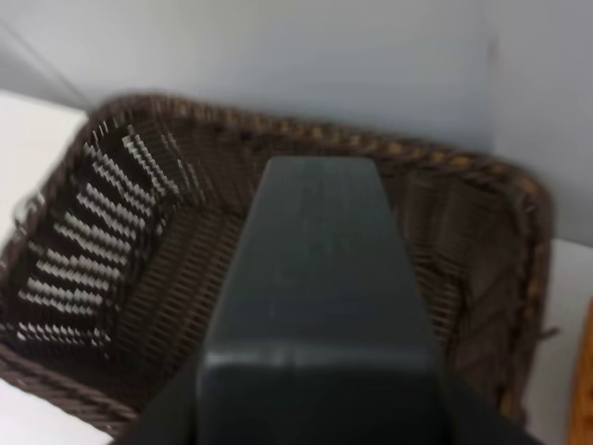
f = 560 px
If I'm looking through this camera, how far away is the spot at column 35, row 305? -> Depth: 35.4 centimetres.
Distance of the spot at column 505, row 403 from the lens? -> It's roughly 22.8 centimetres from the lens.
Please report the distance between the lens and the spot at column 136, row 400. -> The camera is 29.6 centimetres from the spot at column 136, row 400.
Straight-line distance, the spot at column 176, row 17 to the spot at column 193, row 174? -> ~11.7 centimetres
